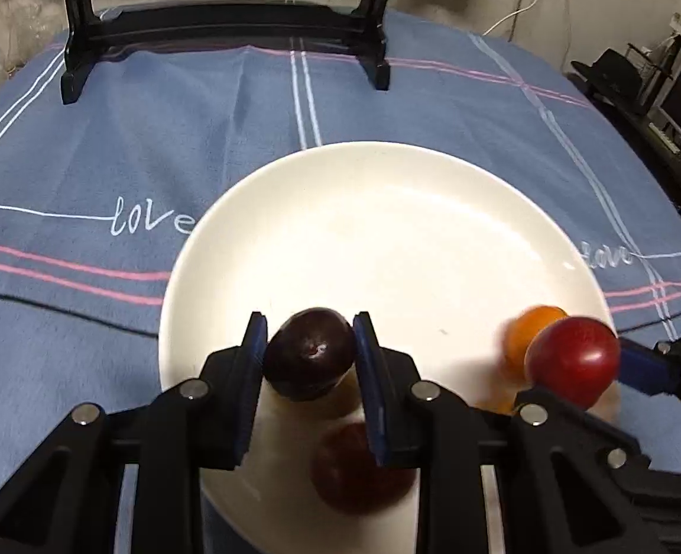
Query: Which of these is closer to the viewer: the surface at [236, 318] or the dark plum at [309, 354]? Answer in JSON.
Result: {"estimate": "dark plum at [309, 354]"}
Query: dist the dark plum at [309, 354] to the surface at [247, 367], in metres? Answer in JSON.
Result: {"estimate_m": 0.022}
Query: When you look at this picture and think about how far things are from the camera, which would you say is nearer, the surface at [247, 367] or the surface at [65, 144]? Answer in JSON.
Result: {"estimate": "surface at [247, 367]"}
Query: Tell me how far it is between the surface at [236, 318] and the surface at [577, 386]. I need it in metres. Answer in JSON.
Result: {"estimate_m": 0.153}
